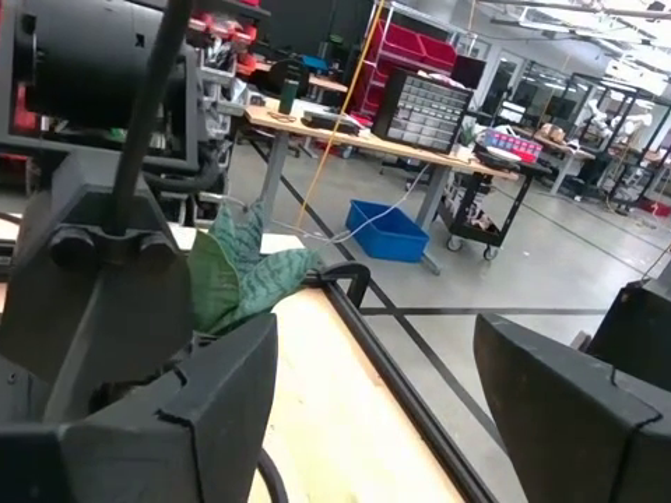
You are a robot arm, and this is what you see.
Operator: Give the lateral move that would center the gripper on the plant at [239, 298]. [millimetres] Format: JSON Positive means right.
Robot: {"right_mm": -81}
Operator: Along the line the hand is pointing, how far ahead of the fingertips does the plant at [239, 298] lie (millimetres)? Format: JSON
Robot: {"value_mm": 217}
